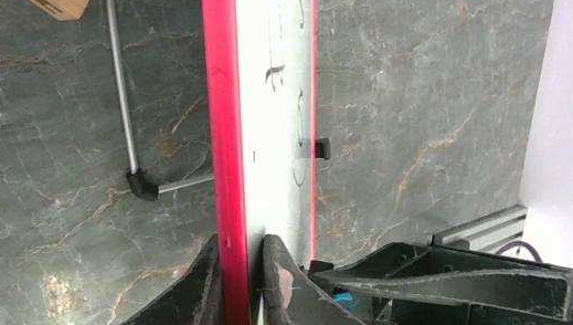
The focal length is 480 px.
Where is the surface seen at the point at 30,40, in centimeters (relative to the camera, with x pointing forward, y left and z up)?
(24.8, 13.8, 6.6)

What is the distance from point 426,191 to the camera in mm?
573

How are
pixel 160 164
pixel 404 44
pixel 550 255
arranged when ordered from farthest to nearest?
1. pixel 550 255
2. pixel 404 44
3. pixel 160 164

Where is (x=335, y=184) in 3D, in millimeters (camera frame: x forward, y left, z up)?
(452, -44, -21)

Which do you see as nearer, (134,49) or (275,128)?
(275,128)

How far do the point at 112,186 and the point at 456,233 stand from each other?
0.489 meters

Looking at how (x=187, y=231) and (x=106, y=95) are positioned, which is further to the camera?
(x=187, y=231)

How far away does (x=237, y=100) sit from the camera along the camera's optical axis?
0.102m

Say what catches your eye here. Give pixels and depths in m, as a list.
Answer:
- whiteboard (227, 84): 0.100 m

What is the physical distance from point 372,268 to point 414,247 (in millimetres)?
35

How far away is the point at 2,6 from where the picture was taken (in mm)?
236

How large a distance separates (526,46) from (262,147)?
662 millimetres

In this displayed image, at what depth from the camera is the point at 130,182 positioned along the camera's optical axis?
304 millimetres

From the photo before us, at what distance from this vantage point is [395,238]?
548 mm

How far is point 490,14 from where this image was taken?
596 millimetres

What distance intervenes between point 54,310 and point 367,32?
340mm

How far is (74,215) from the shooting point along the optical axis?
0.927ft

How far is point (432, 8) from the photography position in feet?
1.659
